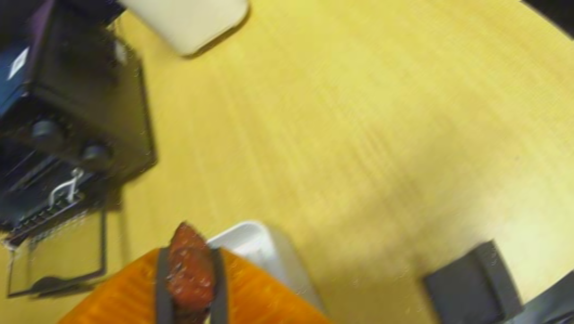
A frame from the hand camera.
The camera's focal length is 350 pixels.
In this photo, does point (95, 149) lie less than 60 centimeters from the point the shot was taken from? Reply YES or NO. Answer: YES
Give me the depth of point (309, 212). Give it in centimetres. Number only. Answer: 31.2
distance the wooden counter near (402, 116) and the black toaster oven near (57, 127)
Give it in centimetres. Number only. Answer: 32.6
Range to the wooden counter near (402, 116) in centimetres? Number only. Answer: 30.3
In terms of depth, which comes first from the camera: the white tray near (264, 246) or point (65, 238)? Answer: white tray near (264, 246)
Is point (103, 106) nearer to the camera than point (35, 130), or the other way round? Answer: point (35, 130)
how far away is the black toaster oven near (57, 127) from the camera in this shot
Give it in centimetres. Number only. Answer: 29.0
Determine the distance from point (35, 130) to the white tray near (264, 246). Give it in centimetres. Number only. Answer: 24.6
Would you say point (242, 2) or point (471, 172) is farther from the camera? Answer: point (242, 2)
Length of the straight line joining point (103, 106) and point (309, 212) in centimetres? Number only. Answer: 25.1
